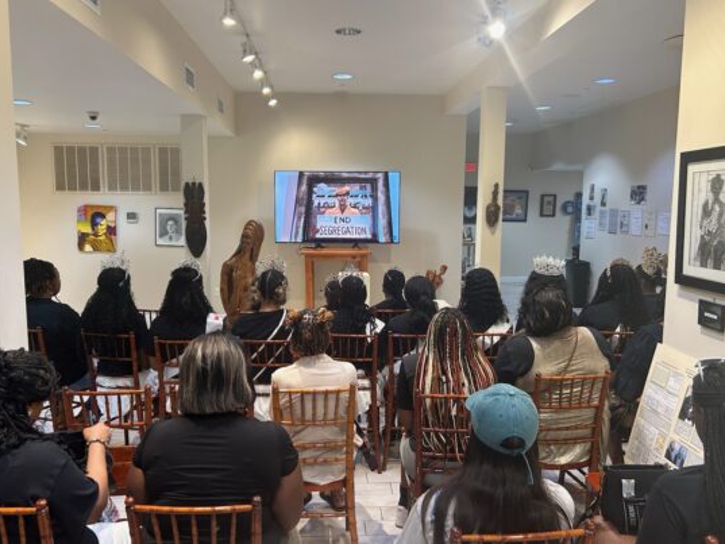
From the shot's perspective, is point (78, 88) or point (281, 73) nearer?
point (78, 88)

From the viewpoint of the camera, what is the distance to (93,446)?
170cm

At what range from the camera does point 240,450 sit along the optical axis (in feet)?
5.29

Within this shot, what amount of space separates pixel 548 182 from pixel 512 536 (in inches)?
420

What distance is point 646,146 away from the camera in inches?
271

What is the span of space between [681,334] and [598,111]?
6481 mm

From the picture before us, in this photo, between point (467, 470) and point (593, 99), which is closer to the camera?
point (467, 470)

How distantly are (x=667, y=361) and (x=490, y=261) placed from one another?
3.36m

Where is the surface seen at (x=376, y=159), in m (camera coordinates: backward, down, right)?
(-7.39, -1.43, 0.17)

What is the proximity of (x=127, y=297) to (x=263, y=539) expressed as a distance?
2.18 m

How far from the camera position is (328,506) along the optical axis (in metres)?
2.92

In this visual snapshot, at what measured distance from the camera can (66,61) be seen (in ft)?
11.9

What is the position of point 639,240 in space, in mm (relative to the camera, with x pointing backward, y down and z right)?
(-7040, -377, 3356)

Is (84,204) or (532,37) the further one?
(84,204)

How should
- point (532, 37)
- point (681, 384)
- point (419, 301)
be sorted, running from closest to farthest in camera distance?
point (681, 384), point (419, 301), point (532, 37)

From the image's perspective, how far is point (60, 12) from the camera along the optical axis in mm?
2673

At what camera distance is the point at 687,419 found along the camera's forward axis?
2.14 meters

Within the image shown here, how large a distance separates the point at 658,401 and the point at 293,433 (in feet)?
4.92

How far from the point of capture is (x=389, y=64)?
225 inches

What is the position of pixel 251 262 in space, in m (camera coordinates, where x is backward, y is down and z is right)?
(-5.38, -0.09, -1.03)

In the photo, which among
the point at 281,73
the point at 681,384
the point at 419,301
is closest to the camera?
the point at 681,384

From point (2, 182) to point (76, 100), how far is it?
3.46 metres

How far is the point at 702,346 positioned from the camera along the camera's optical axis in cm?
232
